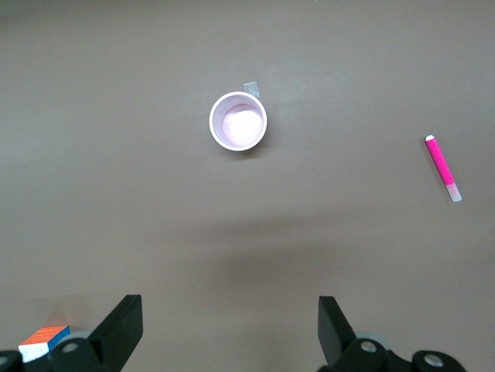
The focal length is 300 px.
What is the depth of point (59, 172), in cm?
59.3
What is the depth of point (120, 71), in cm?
55.9
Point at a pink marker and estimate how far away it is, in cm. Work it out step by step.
Location: (434, 147)
Edge pixels: (428, 135), (458, 201)
Size in pixels = sqrt((458 - 428)**2 + (201 - 135)**2) = 72 px
Real size ~ 13.5 cm
Depth = focal length * real size / size in pixels = 300 * 13.5 / 72 = 56.2 cm
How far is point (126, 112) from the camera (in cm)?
56.9
